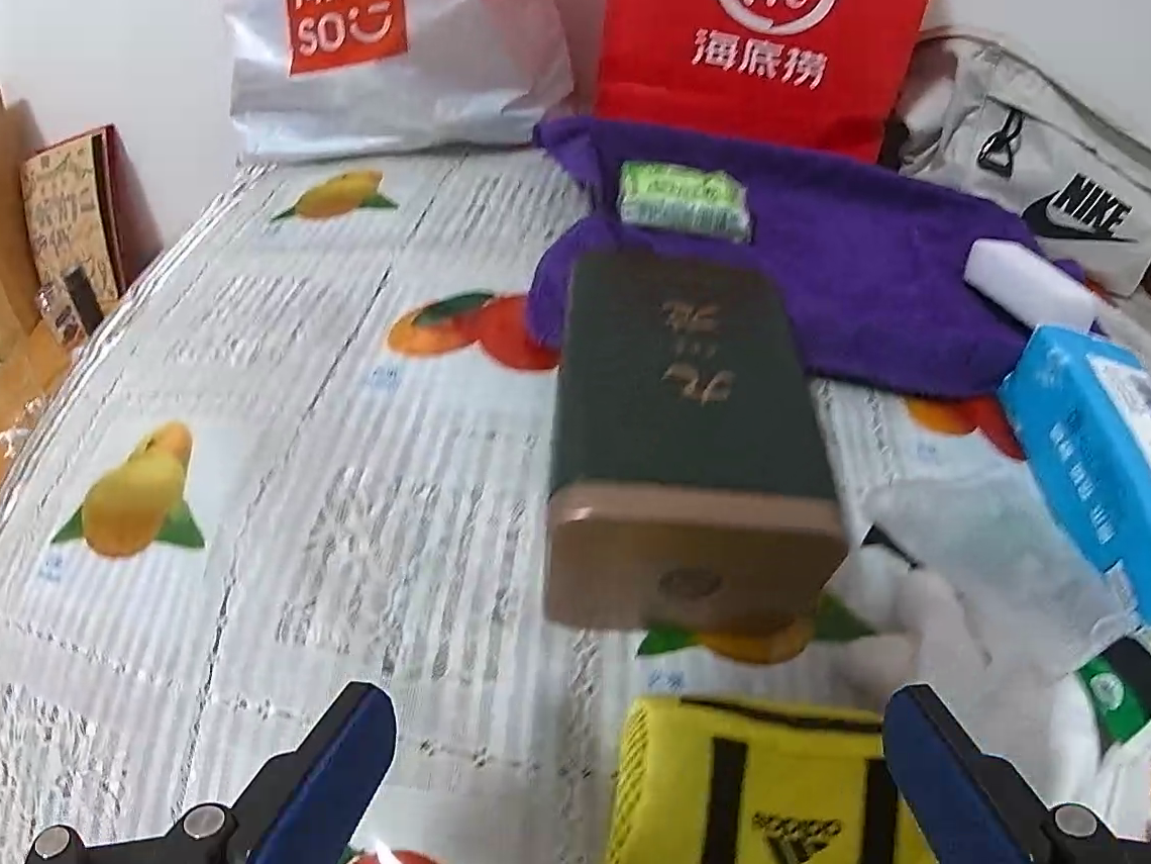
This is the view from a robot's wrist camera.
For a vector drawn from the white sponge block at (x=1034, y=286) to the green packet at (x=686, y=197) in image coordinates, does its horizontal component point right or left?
left
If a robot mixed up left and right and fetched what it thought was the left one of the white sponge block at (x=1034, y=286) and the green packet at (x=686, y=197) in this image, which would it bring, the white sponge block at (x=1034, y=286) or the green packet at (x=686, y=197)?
the white sponge block
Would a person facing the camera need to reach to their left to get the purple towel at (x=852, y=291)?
yes
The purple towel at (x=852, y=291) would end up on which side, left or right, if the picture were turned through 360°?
right
